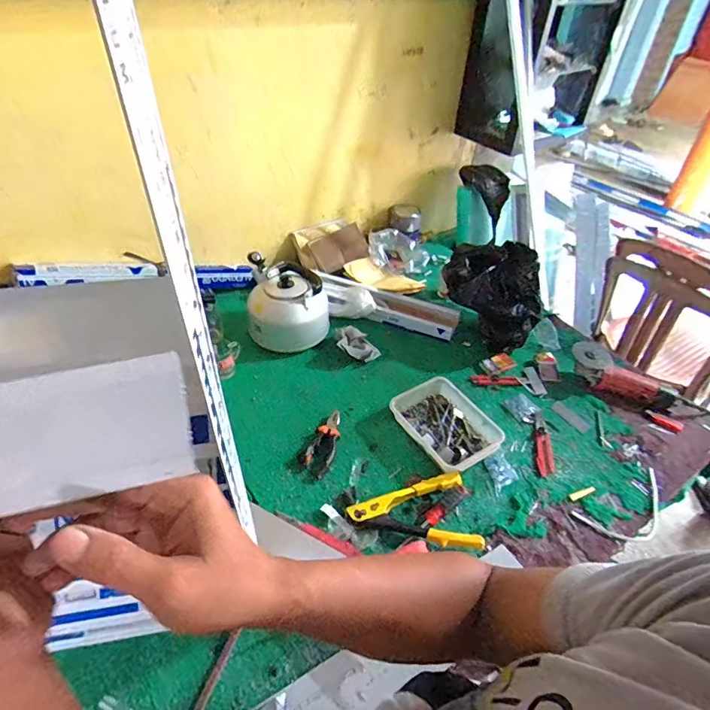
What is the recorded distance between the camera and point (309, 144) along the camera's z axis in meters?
1.35

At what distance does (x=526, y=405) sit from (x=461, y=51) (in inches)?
43.37

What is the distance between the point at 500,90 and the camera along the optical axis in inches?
54.72

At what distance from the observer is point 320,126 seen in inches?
52.62

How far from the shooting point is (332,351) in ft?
3.91

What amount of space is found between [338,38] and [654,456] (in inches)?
52.09

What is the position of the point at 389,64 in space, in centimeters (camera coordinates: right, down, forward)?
(10.4, -86.5, 131.6)

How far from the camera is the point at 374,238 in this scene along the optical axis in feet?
5.00

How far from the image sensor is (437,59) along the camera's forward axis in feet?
4.46

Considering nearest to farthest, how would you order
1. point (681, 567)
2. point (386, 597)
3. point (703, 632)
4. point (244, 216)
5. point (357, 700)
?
point (703, 632) < point (681, 567) < point (386, 597) < point (357, 700) < point (244, 216)

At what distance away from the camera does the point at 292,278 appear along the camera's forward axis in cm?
118.4

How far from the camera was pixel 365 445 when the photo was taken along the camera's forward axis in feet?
3.27

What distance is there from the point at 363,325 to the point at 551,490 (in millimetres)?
676

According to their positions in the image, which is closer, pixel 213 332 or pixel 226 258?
pixel 213 332

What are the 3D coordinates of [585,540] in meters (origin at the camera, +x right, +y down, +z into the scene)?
(0.445, 0.358, 0.853)

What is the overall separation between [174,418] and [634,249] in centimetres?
157.5

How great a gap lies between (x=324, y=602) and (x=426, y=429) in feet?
2.41

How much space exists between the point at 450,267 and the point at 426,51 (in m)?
0.68

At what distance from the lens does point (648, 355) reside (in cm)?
164.8

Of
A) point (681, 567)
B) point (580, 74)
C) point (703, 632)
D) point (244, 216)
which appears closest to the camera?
point (703, 632)

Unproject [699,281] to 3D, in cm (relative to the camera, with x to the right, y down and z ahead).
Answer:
(96.7, -20.6, 124.2)

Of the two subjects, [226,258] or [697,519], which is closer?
[226,258]

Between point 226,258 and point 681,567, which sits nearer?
point 681,567
